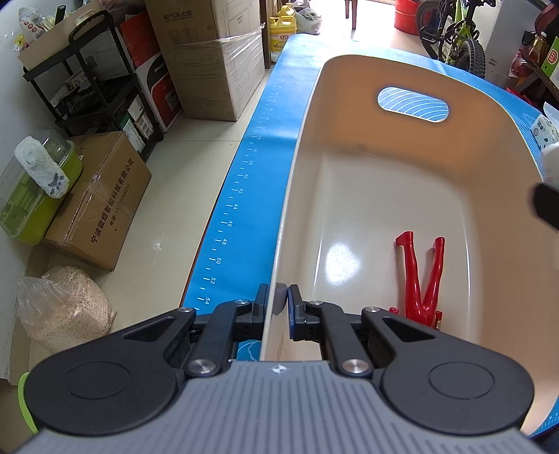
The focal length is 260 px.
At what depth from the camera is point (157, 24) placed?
22.51 inches

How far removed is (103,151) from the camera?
24.51 inches

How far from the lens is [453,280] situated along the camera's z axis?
21.0 centimetres

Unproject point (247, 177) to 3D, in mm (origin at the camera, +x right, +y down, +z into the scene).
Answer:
(-37, -56, 276)

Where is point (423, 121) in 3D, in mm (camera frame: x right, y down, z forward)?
(152, -115, 232)

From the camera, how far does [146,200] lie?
31.43 inches

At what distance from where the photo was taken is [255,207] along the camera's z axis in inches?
10.24

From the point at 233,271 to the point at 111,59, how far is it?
2.890 ft

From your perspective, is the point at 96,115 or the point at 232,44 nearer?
the point at 96,115

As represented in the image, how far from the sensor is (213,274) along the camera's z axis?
23.0 cm

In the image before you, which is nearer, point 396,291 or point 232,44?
point 396,291

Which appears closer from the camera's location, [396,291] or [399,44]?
[396,291]

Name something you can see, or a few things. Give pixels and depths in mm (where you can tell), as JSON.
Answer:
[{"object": "beige plastic bin", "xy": [401, 182], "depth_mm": 262}, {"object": "black shelf", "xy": [94, 80]}, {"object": "blue mat", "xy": [252, 195], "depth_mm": 267}]

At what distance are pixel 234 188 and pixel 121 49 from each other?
753mm

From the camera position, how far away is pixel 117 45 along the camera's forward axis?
1.762 feet

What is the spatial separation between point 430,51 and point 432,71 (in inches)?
60.60

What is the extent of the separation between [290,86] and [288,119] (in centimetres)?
8.0

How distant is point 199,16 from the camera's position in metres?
0.548
